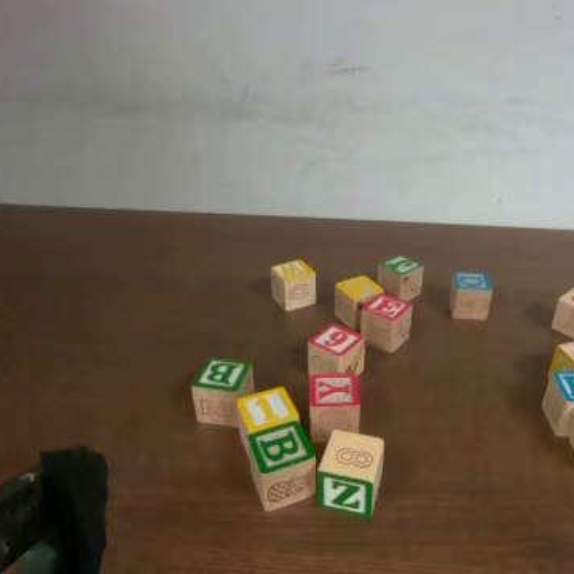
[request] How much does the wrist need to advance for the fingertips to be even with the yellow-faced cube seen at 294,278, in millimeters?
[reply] 326
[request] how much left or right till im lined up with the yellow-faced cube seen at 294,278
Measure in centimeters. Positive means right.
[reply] -6
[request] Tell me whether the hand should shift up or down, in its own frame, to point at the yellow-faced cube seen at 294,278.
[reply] down
